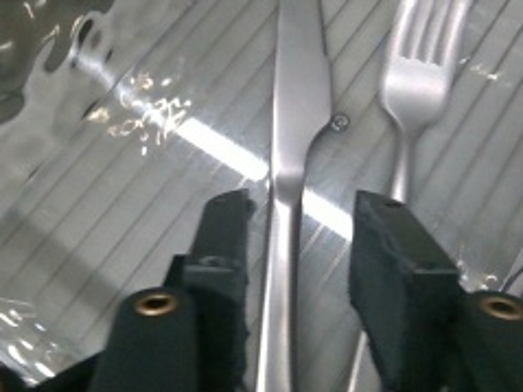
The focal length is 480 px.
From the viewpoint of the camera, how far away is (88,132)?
168mm

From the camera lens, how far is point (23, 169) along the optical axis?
0.156m

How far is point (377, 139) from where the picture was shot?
169mm

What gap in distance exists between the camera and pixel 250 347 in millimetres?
149

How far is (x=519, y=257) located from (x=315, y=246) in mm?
67

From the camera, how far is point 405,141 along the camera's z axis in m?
0.168

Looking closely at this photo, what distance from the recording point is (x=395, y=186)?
0.164 meters

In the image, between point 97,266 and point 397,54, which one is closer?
point 97,266

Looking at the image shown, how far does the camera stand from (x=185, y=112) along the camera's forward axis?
17.0 cm

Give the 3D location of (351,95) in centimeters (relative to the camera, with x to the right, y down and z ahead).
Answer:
(3.3, -3.7, 17.4)

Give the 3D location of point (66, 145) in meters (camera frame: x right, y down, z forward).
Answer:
(-0.069, -0.018, 0.166)

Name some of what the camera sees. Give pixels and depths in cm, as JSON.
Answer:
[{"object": "knife", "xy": [294, 95], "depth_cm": 17.0}, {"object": "fork", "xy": [427, 51], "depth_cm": 17.9}]

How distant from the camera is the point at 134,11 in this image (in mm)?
156

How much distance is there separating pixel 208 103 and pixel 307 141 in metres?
0.038

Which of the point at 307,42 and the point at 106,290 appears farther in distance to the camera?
the point at 307,42

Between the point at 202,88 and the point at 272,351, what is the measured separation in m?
0.094

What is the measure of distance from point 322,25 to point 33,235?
127mm
